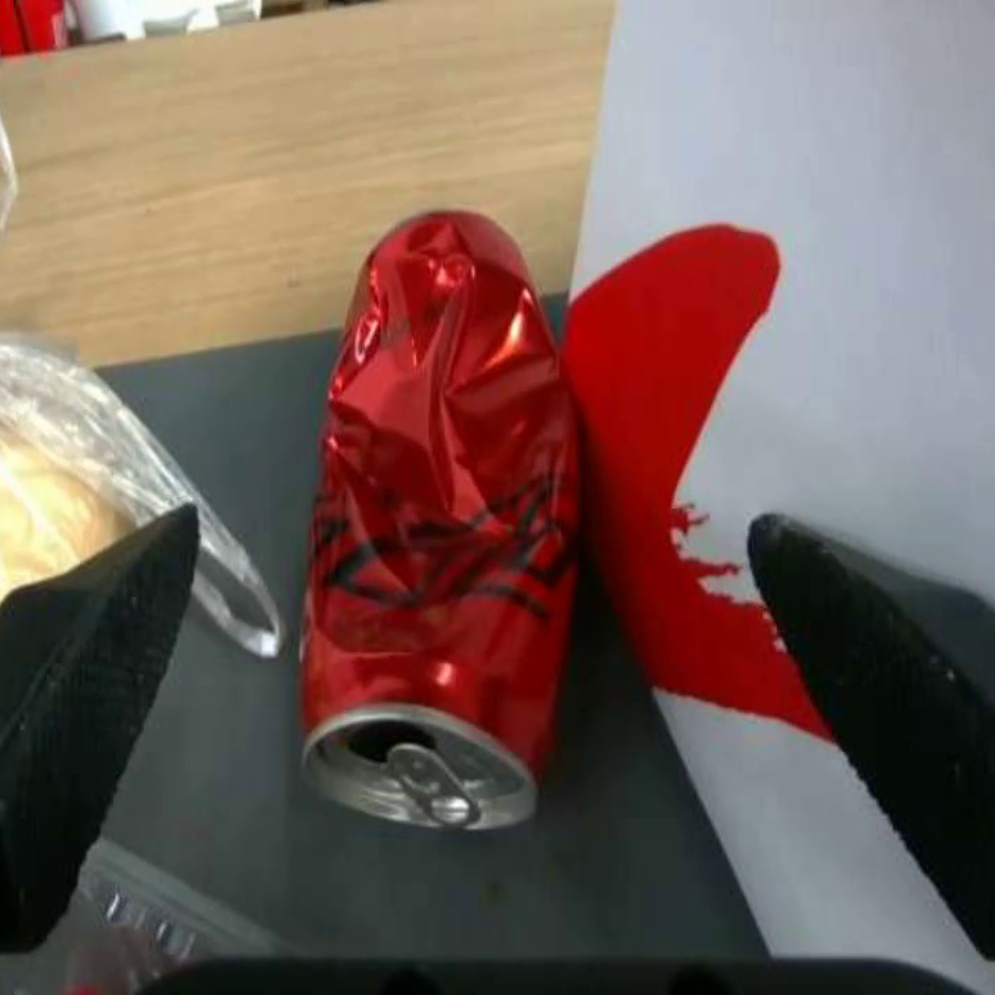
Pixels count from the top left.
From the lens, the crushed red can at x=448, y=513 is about 165 millimeters away.
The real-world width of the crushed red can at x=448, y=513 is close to 69 millimeters.
